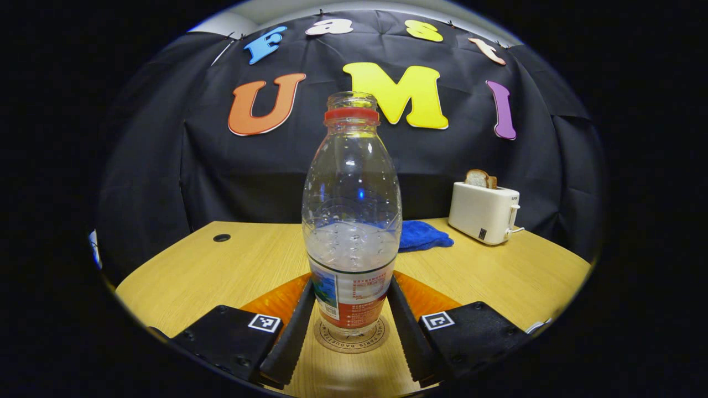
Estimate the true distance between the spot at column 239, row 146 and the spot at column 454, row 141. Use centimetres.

Somewhere around 69.4 cm.

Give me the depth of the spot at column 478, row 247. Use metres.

Close to 0.333 m.

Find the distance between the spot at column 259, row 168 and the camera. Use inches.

It's 18.8 in away.

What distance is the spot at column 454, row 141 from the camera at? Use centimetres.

47.3 cm.

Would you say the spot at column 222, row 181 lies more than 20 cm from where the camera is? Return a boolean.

True

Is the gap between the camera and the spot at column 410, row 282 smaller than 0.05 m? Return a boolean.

False

